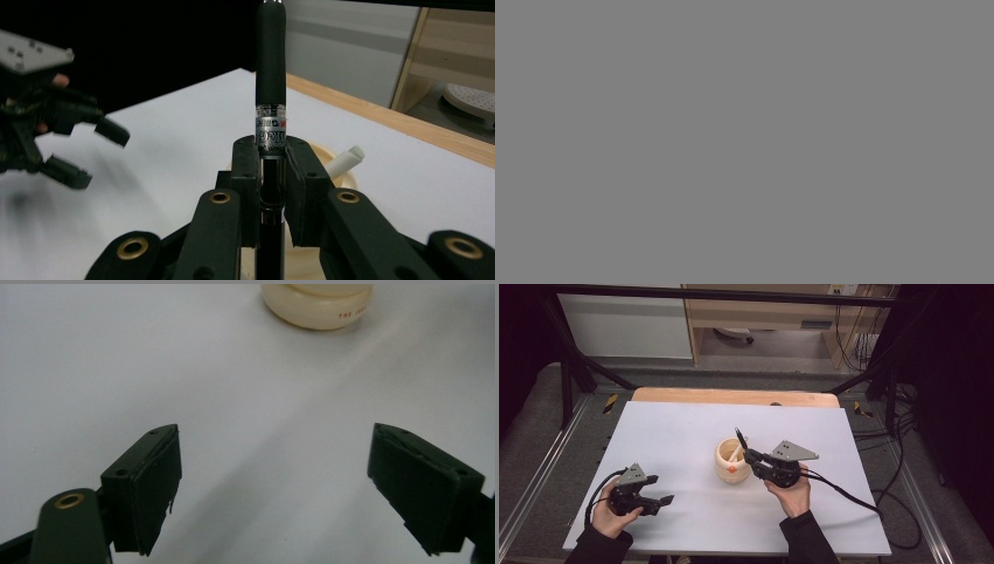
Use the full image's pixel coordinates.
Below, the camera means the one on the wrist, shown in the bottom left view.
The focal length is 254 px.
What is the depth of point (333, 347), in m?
0.22
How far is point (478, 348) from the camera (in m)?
0.23
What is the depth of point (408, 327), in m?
0.24
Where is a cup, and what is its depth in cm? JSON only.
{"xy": [318, 311], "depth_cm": 20.7}
